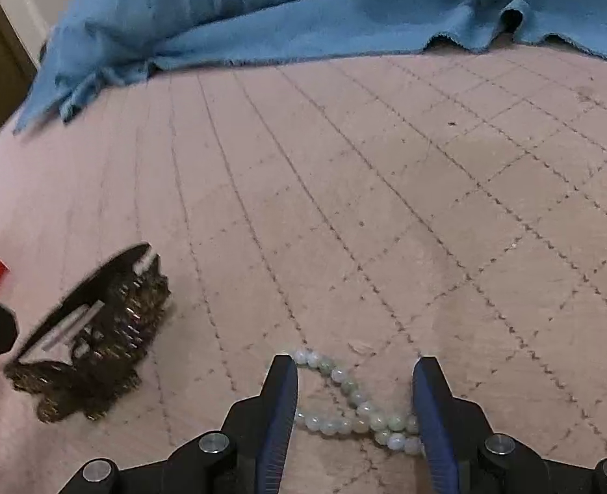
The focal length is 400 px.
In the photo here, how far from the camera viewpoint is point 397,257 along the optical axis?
0.520 ft

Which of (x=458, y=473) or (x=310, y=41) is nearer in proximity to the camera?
(x=458, y=473)

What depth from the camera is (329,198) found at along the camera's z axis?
0.635ft

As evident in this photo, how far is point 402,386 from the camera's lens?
12.4cm

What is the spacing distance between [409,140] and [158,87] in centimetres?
33.0

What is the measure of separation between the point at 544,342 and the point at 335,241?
9.7cm

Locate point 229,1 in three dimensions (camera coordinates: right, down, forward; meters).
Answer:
(-0.087, -0.264, 0.370)

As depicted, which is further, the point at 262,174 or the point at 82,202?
the point at 82,202

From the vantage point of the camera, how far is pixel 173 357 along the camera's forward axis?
164 millimetres

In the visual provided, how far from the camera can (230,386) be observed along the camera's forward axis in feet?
0.482

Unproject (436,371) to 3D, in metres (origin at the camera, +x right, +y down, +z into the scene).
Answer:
(0.038, 0.036, 0.107)

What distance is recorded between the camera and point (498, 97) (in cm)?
20.5

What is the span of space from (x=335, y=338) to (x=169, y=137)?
0.768ft

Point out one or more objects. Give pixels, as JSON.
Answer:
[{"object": "pale green bead bracelet", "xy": [361, 407]}]

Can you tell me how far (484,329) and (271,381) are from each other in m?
0.075

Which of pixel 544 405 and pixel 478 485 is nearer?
pixel 478 485

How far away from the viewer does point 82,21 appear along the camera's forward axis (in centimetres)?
45.7

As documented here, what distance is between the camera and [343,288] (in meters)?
0.158
